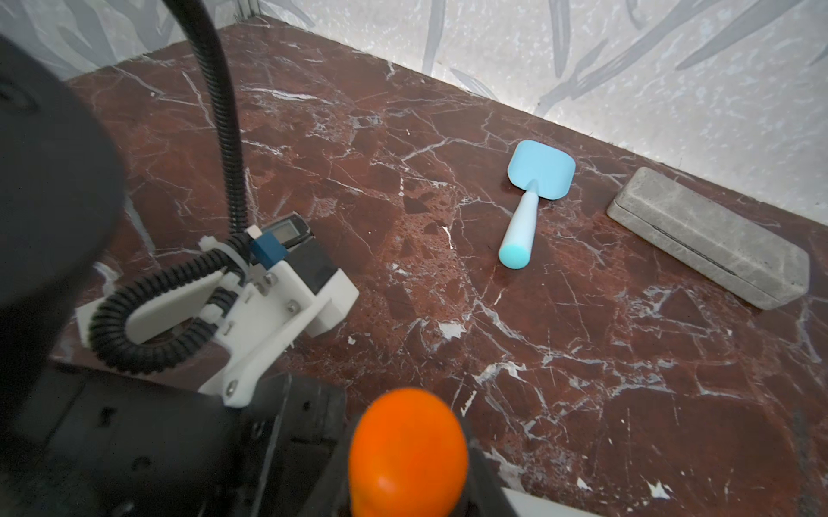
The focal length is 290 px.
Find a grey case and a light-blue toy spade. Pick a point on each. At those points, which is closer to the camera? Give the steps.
Grey case: at (714, 246), depth: about 27.3 cm
Light-blue toy spade: at (541, 167), depth: about 34.2 cm
Compare the depths: 27.3 < 34.2
Closer: grey case
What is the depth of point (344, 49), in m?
0.499
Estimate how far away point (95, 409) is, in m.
0.082
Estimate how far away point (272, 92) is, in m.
0.398
